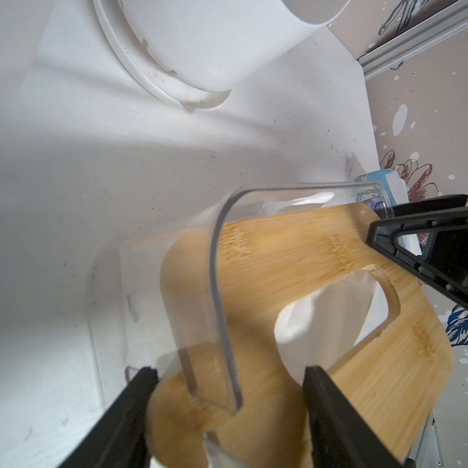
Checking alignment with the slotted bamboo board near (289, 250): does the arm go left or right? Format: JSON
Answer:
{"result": "right"}
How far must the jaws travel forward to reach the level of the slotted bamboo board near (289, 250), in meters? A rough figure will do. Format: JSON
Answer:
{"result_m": 0.04}
